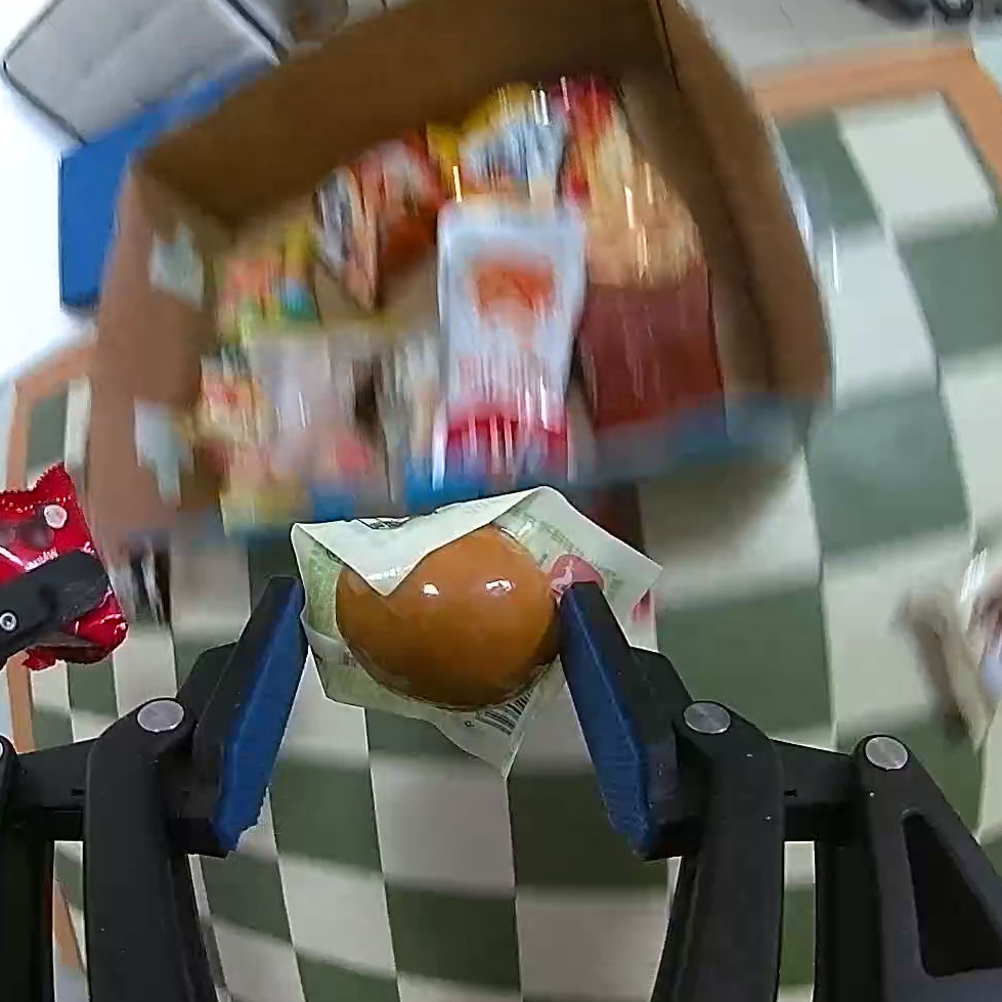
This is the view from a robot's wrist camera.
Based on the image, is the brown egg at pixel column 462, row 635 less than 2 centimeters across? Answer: nope
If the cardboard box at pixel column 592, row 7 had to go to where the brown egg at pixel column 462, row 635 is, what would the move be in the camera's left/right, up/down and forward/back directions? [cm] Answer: left by 8.5 centimeters, down by 27.2 centimeters, back by 17.4 centimeters
